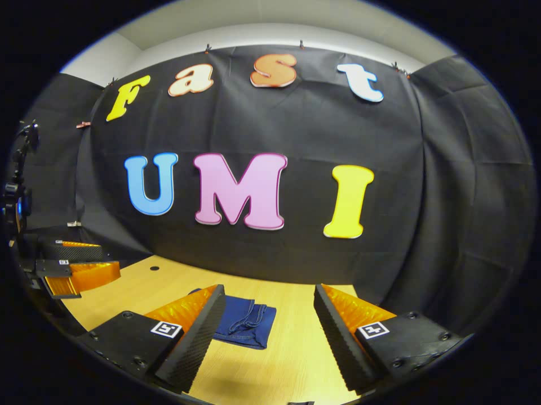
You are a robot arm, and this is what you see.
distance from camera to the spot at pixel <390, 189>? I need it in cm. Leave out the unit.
58.3
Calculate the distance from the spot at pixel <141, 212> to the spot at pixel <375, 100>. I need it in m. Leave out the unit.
1.271
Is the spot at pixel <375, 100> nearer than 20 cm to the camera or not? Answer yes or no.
no
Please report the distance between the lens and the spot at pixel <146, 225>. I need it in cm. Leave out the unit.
81.5
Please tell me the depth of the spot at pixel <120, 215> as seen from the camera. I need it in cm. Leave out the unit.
82.7
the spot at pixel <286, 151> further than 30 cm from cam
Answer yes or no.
yes
